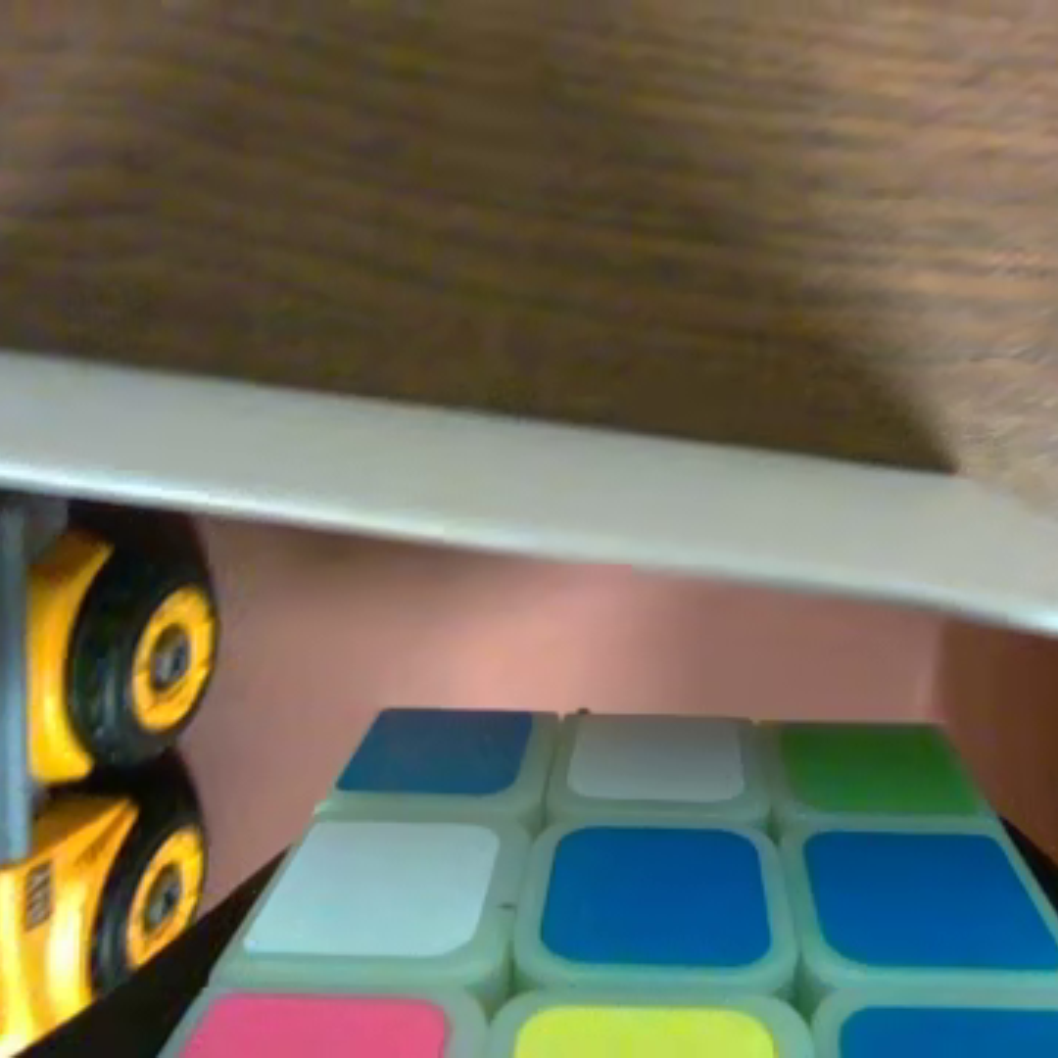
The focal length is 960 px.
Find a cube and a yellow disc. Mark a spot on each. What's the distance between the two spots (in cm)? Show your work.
Cube: pixel (642, 765), depth ≈ 8.7 cm
Yellow disc: pixel (171, 674), depth ≈ 15.3 cm
Difference in the image plane ≈ 7.4 cm
Depth difference = 15.3 − 8.7 = 6.6 cm
Straight-line distance = √(difference in the image plane² + depth difference²) = √(7.4² + 6.6²) = 9.9 cm
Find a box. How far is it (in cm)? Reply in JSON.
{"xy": [263, 480], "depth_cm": 8.5}
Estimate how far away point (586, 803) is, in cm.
8.2
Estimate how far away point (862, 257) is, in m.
0.154
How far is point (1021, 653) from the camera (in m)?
0.157
